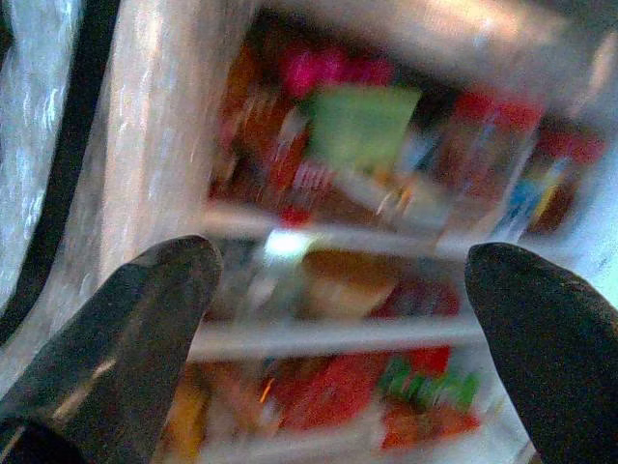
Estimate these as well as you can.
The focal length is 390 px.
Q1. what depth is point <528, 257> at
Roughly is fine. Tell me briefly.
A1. Point <528, 257> sits about 84 millimeters away.

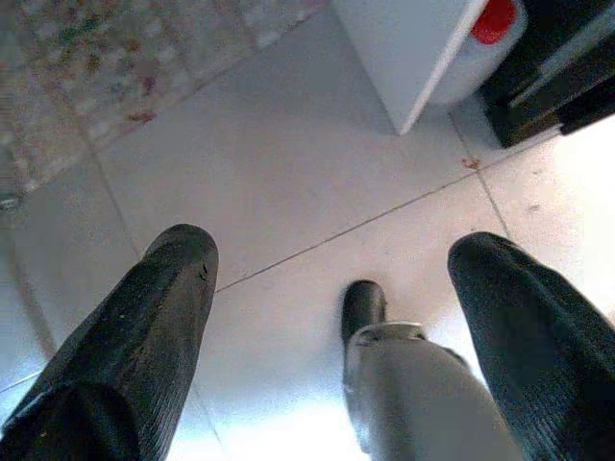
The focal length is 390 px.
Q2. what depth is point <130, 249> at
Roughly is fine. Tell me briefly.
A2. Point <130, 249> sits about 706 millimeters away.

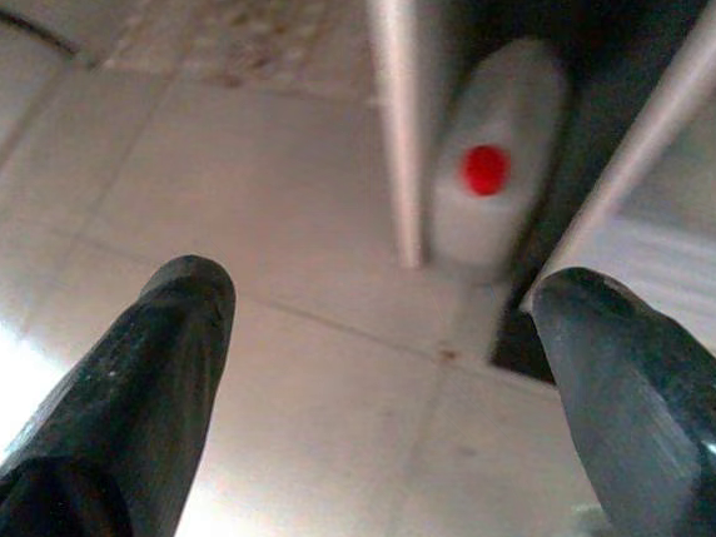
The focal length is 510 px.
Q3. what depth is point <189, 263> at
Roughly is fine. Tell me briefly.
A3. Point <189, 263> sits about 95 millimeters away.

